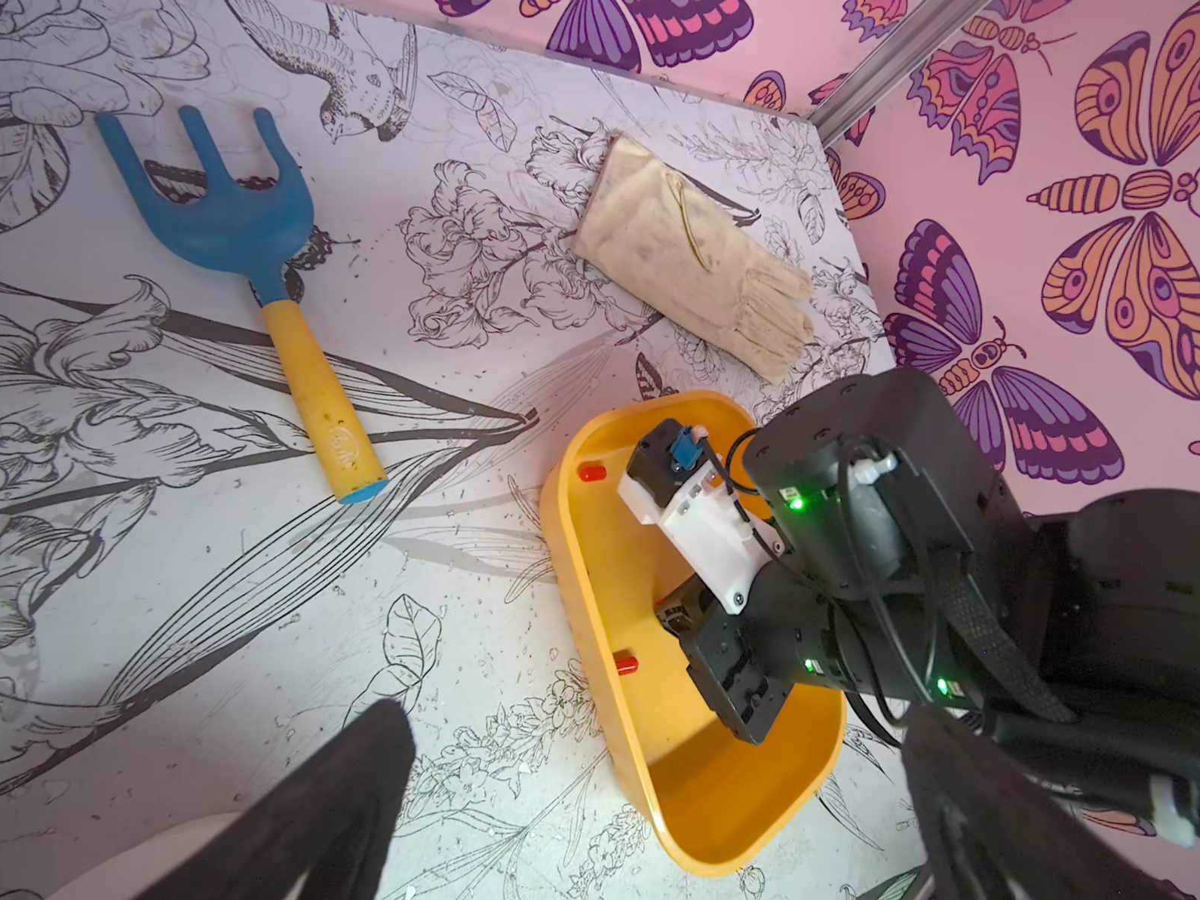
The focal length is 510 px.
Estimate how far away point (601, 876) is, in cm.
29.9
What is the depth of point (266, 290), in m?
0.260
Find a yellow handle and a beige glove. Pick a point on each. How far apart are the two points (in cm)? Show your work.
Yellow handle: at (355, 473), depth ≈ 25.6 cm
Beige glove: at (662, 240), depth ≈ 43.9 cm
Offset across the image ≈ 23.7 cm
Depth offset = 43.9 − 25.6 = 18.3 cm
Total distance = √(offset across the image² + depth offset²) = √(23.7² + 18.3²) = 29.9 cm
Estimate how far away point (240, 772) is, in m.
0.226
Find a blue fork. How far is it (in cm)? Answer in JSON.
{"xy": [240, 231], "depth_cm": 25.6}
